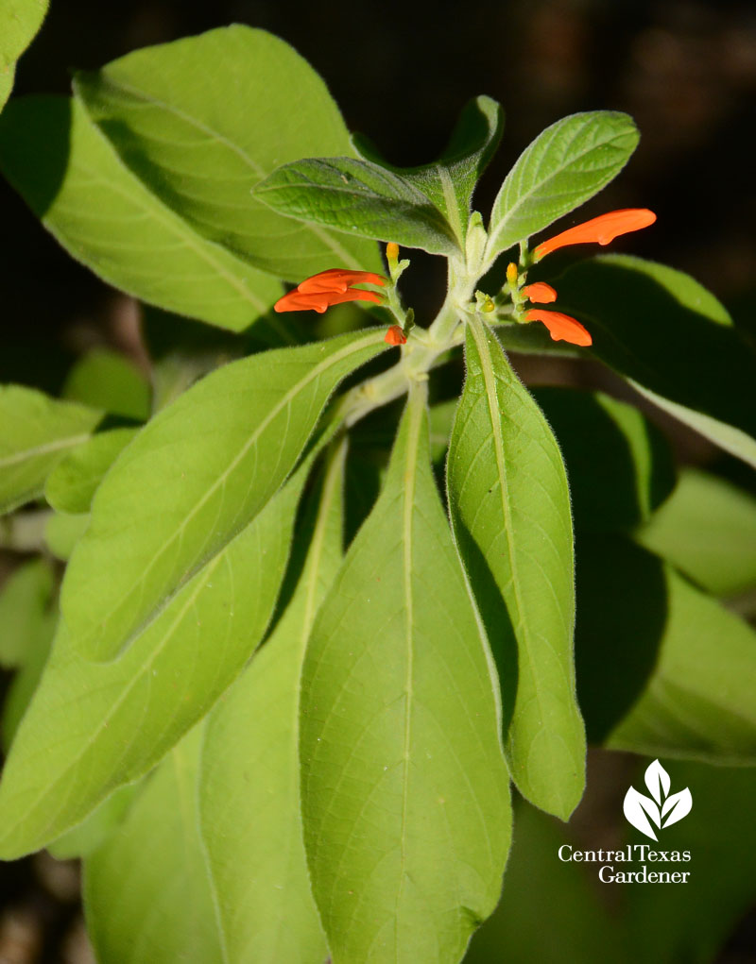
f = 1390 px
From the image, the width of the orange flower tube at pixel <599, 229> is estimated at 6 millimeters.
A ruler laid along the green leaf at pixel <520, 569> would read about 113 millimeters.
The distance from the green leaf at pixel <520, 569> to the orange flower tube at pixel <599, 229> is 77 millimeters.
